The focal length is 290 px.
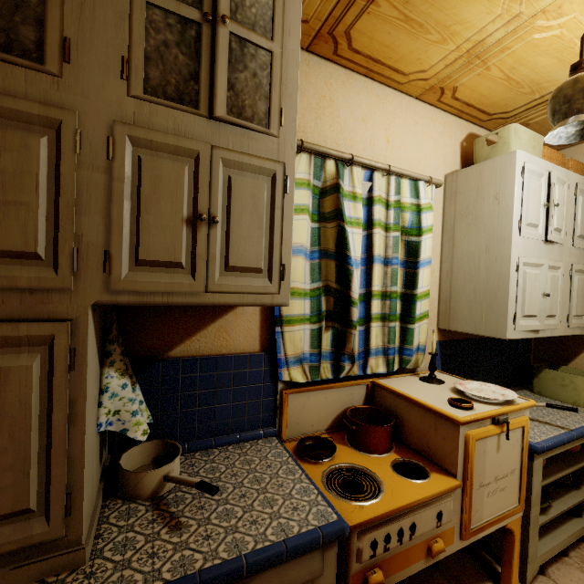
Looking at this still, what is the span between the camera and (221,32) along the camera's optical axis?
918 mm

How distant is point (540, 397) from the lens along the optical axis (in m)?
2.33

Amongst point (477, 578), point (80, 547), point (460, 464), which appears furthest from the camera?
point (477, 578)

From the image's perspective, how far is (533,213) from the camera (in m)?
1.78

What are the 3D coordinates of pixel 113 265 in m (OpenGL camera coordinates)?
(-0.51, 0.08, -0.83)

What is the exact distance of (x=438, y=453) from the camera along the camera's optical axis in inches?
55.7

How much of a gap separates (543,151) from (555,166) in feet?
0.76

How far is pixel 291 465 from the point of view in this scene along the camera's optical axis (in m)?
1.31

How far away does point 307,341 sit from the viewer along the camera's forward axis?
64.6 inches

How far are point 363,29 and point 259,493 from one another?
219 centimetres

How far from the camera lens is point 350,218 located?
5.50ft

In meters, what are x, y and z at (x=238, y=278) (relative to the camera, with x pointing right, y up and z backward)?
(-0.18, 0.05, -1.00)

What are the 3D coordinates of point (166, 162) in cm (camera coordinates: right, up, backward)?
(-38, 39, -88)

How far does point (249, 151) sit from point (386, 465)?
4.93 ft

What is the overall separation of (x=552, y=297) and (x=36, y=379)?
8.61ft

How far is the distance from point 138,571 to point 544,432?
84.2 inches

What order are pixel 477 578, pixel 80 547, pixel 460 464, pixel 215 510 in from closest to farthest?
1. pixel 80 547
2. pixel 215 510
3. pixel 460 464
4. pixel 477 578

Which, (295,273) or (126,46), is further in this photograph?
(295,273)

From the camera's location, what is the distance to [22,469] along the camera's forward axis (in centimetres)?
75

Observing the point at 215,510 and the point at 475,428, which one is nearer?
the point at 215,510

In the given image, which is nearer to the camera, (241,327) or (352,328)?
(241,327)

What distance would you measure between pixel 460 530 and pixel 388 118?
229cm

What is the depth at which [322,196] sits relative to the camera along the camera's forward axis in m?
1.66
